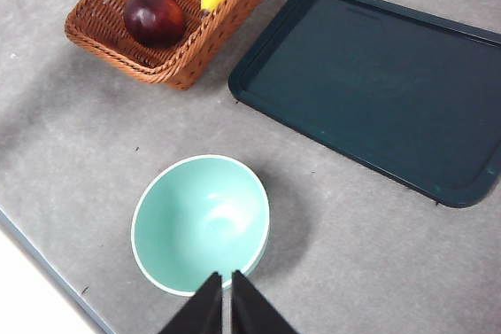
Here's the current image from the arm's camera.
The distance from the fingertips to the dark tray @ (393, 85) is 31.8 cm.
The distance from the fingertips to the teal bowl @ (201, 218) is 25.8 cm.
